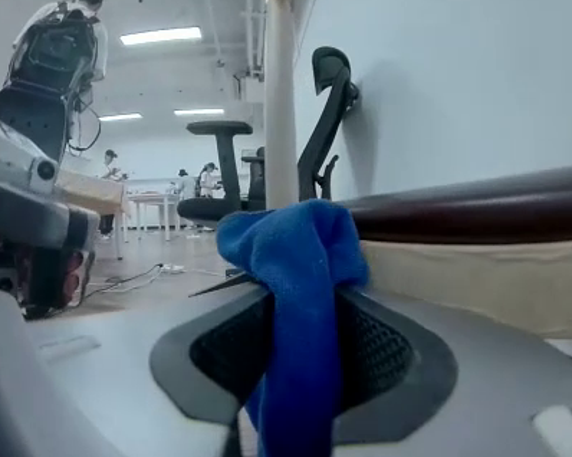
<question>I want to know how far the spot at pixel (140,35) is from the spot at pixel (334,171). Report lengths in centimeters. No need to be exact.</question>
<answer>Roughly 368 centimeters.</answer>
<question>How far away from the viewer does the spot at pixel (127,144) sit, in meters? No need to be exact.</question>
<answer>Roughly 5.11 meters.</answer>
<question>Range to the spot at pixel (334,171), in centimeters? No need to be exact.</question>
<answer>Roughly 136 centimeters.</answer>
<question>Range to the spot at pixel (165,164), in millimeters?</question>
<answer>Roughly 5254 millimeters.</answer>
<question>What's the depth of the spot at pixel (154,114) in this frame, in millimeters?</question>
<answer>Roughly 4931 millimeters.</answer>
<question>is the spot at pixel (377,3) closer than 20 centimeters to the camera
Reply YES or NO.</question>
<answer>NO.</answer>
